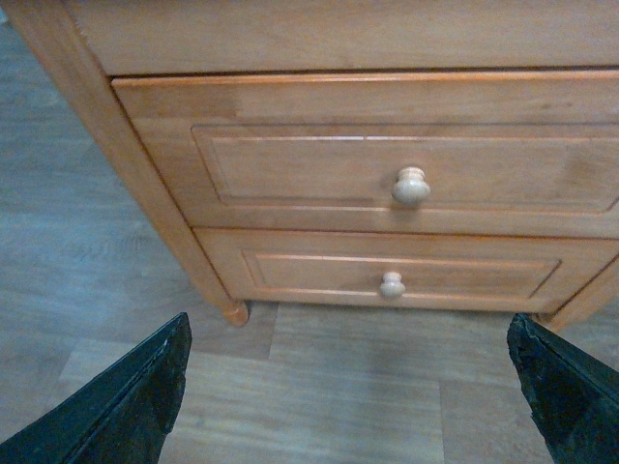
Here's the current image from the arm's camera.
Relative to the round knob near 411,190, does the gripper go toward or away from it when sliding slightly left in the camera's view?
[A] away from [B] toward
A
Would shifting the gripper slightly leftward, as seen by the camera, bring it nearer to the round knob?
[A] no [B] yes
A
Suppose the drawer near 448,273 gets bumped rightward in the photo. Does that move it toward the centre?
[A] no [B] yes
A
